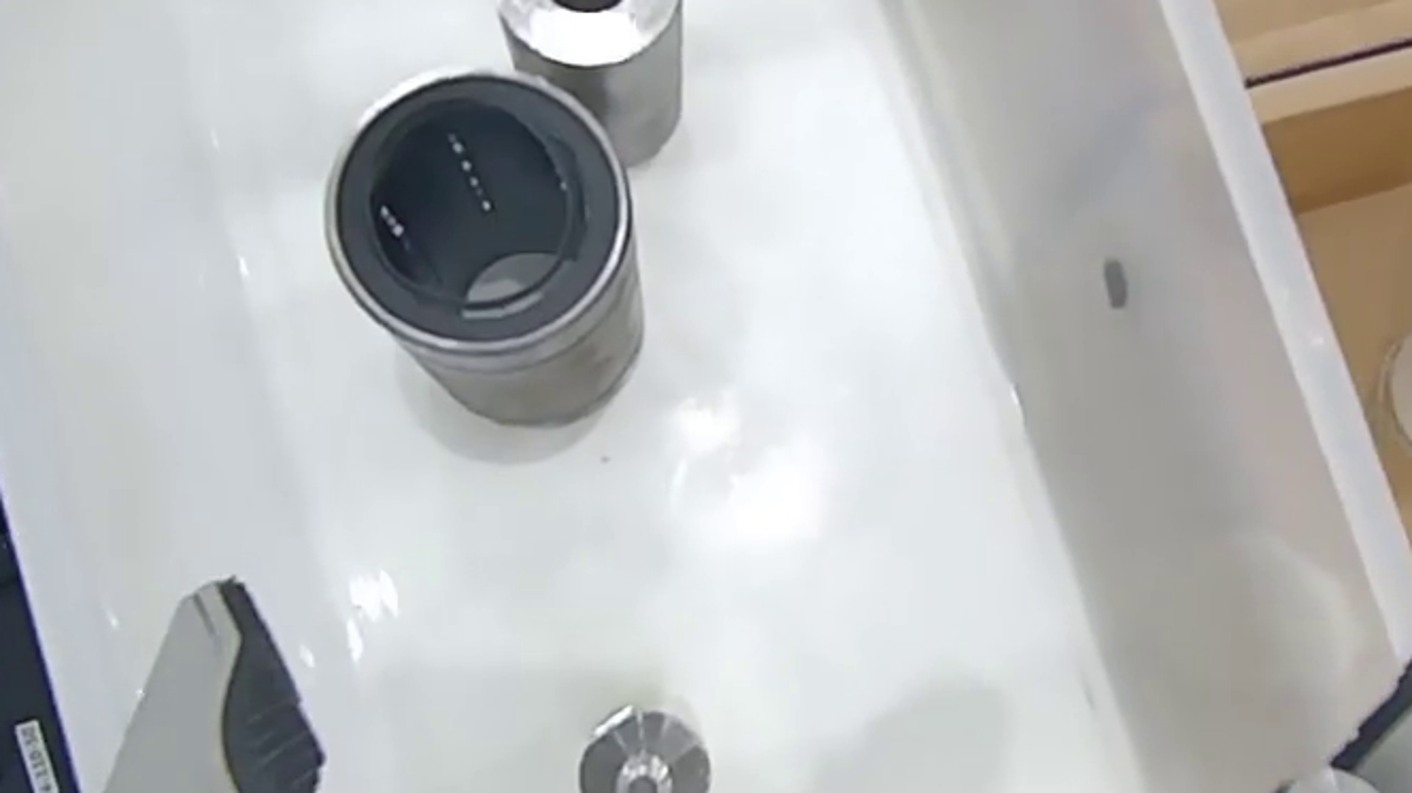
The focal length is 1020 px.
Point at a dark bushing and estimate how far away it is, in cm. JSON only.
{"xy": [485, 256], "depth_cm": 23.5}
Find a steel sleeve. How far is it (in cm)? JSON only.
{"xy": [592, 1], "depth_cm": 20.4}
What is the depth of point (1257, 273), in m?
0.160
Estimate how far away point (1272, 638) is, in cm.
18.7
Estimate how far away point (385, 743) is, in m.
0.228
